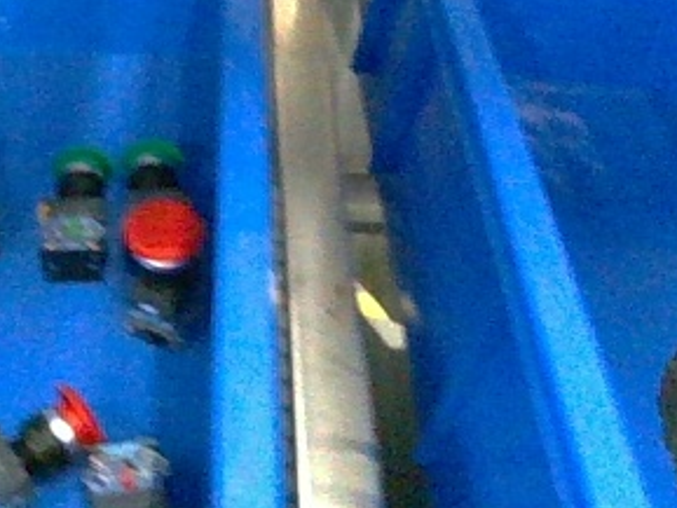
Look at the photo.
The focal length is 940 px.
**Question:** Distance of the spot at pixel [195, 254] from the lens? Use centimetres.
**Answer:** 49.5 centimetres from the camera.

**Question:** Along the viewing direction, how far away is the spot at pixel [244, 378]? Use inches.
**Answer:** The spot at pixel [244, 378] sits about 11.7 inches away.

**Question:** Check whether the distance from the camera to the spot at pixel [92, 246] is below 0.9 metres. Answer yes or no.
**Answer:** yes

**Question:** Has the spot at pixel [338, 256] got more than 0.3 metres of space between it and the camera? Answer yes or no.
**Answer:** yes

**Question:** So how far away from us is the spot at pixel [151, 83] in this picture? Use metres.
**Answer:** Its depth is about 0.641 metres.

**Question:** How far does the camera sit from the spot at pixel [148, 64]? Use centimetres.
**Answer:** 65.4 centimetres.

